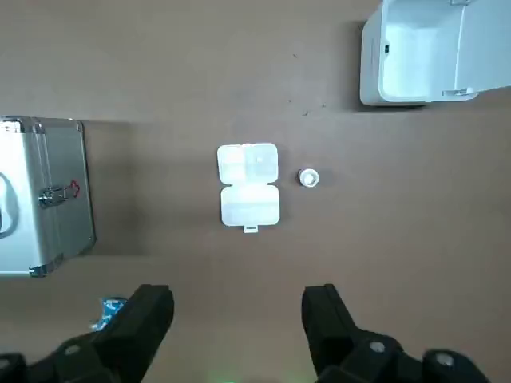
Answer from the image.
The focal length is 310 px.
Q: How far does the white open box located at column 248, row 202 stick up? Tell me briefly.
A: I'd say 0.027 m.
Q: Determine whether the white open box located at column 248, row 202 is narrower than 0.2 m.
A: yes
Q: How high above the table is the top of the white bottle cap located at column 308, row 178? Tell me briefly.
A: Its top is 0.039 m up.
